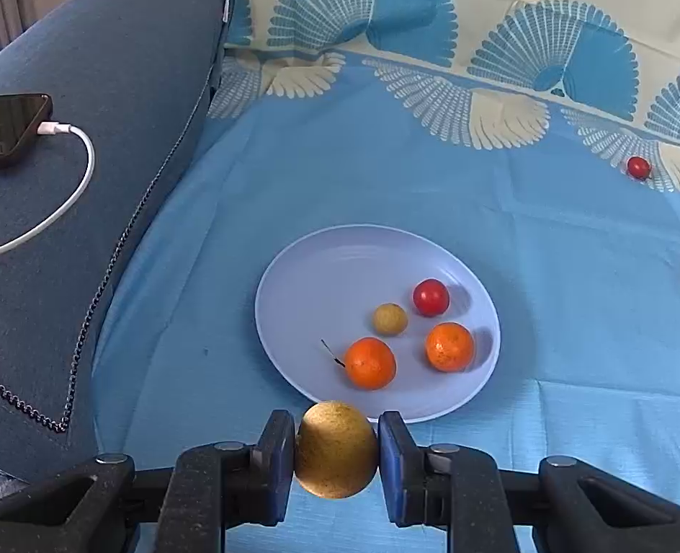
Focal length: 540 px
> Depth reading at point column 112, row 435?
I'd say 35.4 centimetres.
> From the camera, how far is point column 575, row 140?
Around 68.5 centimetres.
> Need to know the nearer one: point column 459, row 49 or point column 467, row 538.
It looks like point column 467, row 538 is nearer.
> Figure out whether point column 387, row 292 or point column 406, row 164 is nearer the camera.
Point column 387, row 292, by the look of it.
